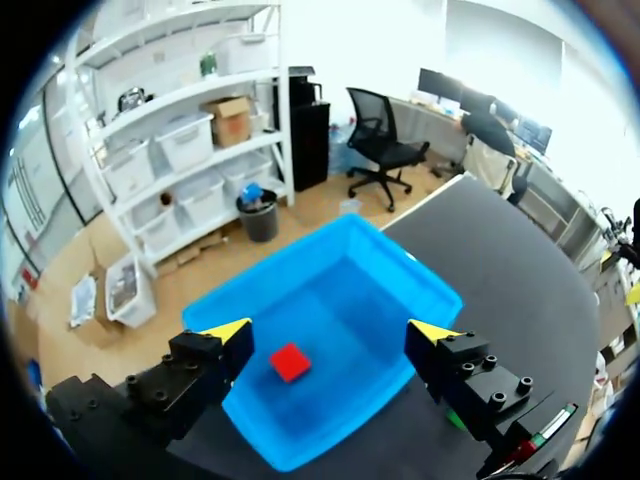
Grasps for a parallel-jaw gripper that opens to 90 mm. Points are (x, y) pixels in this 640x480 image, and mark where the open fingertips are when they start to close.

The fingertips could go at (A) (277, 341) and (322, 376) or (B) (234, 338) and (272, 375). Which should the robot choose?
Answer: A

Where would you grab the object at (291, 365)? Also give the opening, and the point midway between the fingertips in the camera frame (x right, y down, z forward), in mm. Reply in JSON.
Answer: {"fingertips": [[272, 379], [311, 351]], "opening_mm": 52, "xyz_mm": [-38, 126, 191]}

